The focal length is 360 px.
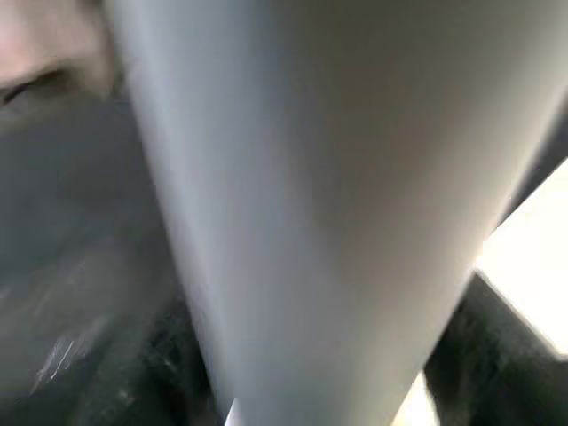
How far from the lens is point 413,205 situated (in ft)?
0.163

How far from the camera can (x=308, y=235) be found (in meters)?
0.052

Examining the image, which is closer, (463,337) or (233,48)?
(233,48)

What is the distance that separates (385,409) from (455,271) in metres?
0.034

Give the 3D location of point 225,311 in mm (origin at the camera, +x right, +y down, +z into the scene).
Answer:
(-11, 19, 66)

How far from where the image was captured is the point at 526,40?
0.041 m

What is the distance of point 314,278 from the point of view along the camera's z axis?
5.7 cm

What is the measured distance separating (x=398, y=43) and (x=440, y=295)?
45 millimetres

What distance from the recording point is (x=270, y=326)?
0.065 metres

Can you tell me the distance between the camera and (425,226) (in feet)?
0.173

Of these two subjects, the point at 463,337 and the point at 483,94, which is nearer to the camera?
the point at 483,94

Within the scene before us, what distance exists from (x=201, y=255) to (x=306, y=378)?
1.25 inches

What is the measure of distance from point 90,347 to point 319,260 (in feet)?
0.138

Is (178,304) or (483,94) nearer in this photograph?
(483,94)

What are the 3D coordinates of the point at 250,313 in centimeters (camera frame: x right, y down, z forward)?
(-0.6, 1.9, 6.4)

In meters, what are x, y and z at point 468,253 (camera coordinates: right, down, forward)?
(0.031, 0.008, 0.062)

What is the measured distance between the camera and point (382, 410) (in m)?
0.075

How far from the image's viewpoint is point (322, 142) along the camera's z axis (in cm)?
4.4

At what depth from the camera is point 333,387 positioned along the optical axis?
71mm
